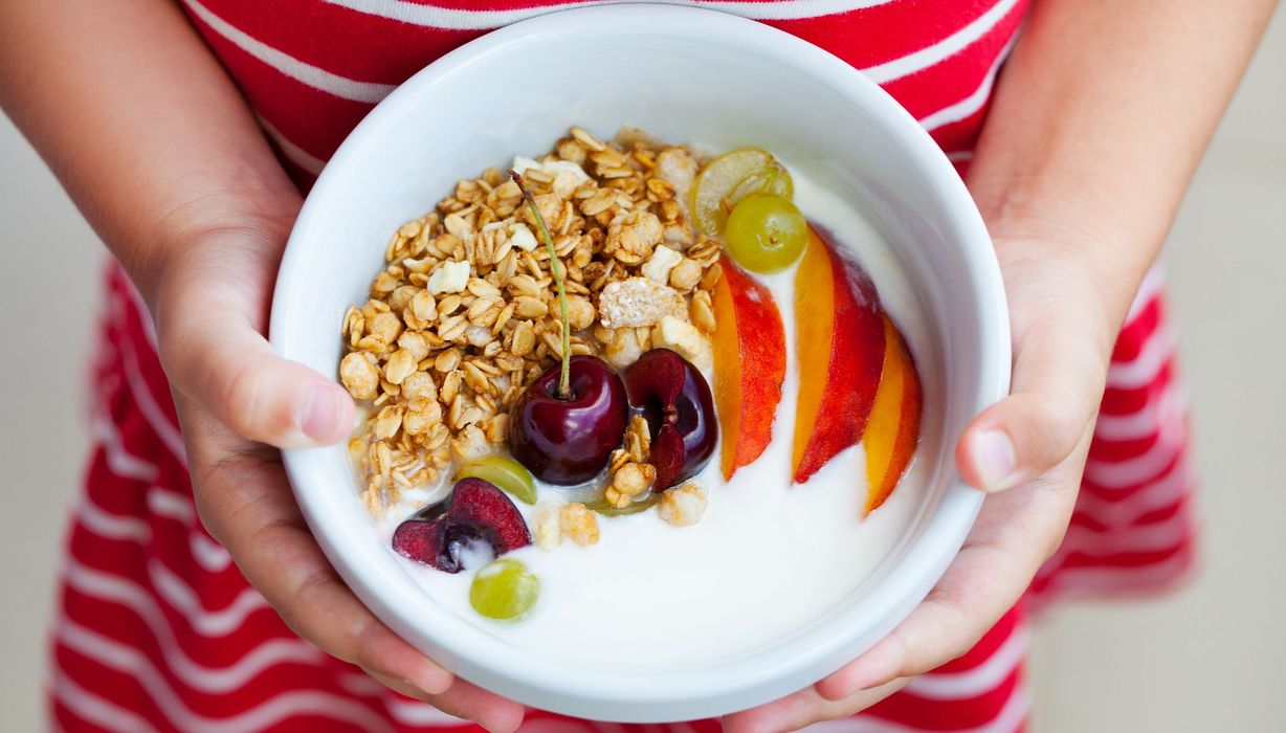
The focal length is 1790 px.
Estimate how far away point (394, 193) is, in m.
0.366
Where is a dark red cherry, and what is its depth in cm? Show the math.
Location: (672, 415)
Opposite edges: (658, 349), (688, 478)
Span in the image = sqrt((688 - 658)**2 + (478 - 349)**2) = 132 px
Actual span ~ 2.6 cm
Distance from the camera = focal length * actual span / span in the image = 1790 * 2.6 / 132 = 35.3 cm
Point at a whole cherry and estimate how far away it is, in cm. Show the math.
Location: (566, 400)
Opposite edges: (517, 174), (574, 483)
Span in the image = sqrt((574 - 517)**2 + (483 - 174)**2) = 314 px
Actual span ~ 6.1 cm
Distance from the camera = focal length * actual span / span in the image = 1790 * 6.1 / 314 = 34.8 cm
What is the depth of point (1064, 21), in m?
0.413
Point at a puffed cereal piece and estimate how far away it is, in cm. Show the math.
Location: (638, 303)
Opposite edges: (598, 305), (686, 301)
Span in the image = sqrt((686 - 598)**2 + (305 - 301)**2) = 88 px
Actual span ~ 1.7 cm
Distance from the camera = focal length * actual span / span in the image = 1790 * 1.7 / 88 = 34.6 cm
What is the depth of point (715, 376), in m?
0.362
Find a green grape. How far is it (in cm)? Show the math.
Location: (766, 232)
Opposite edges: (724, 237), (806, 229)
Span in the image = sqrt((806 - 724)**2 + (237 - 229)**2) = 82 px
Actual span ~ 1.7 cm
Distance from the camera = focal length * actual span / span in the image = 1790 * 1.7 / 82 = 37.1 cm
